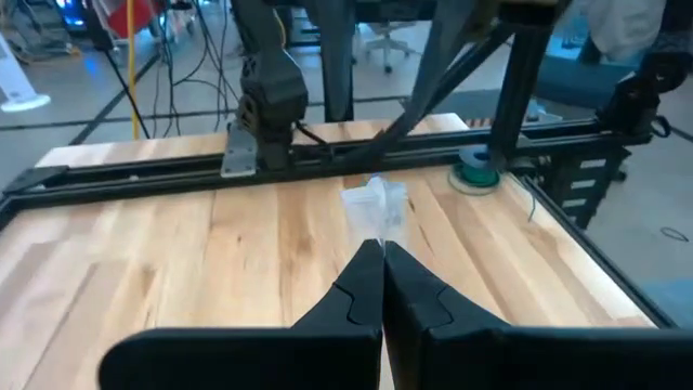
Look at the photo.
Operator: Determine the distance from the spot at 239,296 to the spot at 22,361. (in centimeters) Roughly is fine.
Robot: About 20 cm apart.
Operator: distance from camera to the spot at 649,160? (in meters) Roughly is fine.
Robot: It's about 1.91 m away.
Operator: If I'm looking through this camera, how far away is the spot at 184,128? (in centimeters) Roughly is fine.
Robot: Maybe 229 cm.
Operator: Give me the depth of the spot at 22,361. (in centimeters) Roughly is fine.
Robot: I'd say 32 cm.
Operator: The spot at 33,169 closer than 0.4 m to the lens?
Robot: No
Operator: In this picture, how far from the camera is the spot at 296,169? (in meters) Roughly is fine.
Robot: Around 0.53 m.
